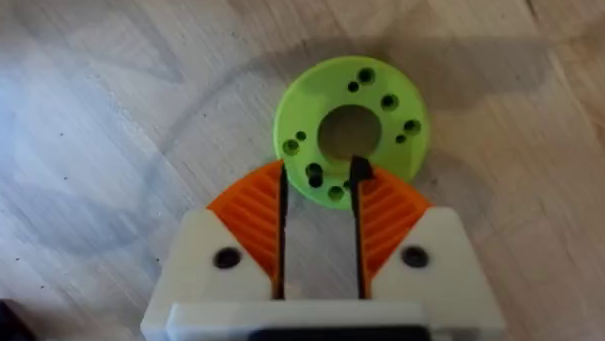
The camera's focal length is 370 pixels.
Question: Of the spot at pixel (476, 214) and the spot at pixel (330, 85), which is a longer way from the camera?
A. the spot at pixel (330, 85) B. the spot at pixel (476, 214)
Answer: B.

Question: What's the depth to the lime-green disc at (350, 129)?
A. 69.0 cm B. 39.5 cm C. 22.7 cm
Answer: C.

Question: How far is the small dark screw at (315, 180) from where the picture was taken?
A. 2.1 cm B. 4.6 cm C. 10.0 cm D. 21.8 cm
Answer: D.

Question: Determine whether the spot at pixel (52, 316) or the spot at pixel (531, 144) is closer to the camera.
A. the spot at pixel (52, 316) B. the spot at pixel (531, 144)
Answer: B.

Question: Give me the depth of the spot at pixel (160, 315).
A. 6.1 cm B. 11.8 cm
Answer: B.

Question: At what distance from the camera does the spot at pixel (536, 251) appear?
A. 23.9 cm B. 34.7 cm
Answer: A.

